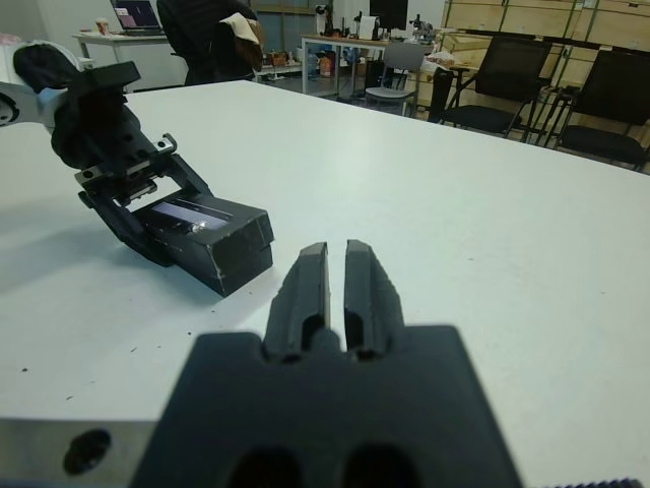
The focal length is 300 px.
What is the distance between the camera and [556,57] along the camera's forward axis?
6.544 feet

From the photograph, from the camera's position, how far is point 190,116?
0.582m

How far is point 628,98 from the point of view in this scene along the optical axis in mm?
1687

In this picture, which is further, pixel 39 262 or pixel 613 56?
pixel 613 56

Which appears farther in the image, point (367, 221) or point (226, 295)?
point (367, 221)

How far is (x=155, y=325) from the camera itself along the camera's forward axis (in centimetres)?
19.3

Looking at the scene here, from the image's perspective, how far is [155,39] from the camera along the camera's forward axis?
212.8 cm

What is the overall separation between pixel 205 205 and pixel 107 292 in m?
0.092

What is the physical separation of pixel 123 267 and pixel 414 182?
1.067 ft

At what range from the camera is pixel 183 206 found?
0.242 m

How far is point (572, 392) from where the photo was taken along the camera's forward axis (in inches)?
6.71

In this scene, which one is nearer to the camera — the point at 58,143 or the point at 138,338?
the point at 138,338

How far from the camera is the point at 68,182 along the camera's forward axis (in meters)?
0.344

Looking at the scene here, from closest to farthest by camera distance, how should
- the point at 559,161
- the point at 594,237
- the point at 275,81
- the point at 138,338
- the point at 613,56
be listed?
1. the point at 138,338
2. the point at 594,237
3. the point at 559,161
4. the point at 613,56
5. the point at 275,81

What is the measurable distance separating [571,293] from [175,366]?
0.285m

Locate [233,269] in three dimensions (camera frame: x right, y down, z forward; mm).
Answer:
(-72, 6, 212)

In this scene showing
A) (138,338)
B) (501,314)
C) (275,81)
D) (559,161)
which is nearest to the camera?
(138,338)

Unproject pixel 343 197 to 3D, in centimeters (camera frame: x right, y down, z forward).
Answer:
(0.9, -7.2, 34.4)

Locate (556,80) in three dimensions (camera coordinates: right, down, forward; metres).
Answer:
(1.516, -1.237, 2.037)

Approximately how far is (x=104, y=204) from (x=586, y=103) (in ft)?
8.248

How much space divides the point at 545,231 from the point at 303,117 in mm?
489

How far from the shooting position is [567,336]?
0.665 ft

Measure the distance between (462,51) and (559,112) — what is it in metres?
0.937
